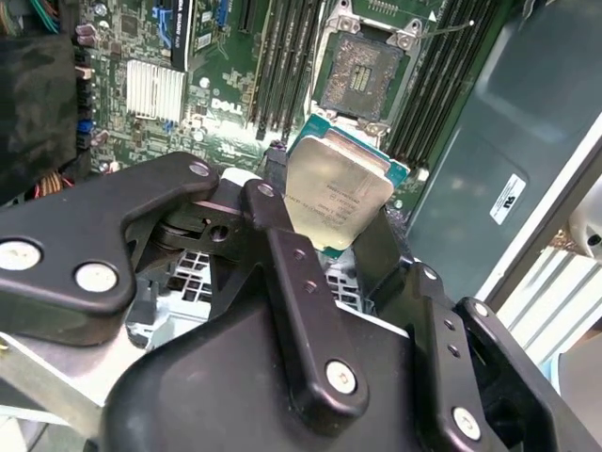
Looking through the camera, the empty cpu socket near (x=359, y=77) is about 297 mm away.
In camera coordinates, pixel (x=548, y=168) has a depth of 199 mm.
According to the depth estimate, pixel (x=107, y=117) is 320 mm from the camera.
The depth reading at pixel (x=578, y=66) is 198 mm.
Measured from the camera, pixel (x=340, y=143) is 142 mm away.
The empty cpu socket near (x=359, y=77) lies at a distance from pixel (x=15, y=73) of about 232 mm.
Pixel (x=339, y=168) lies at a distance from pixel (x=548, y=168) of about 134 mm.
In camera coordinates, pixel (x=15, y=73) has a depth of 219 mm.
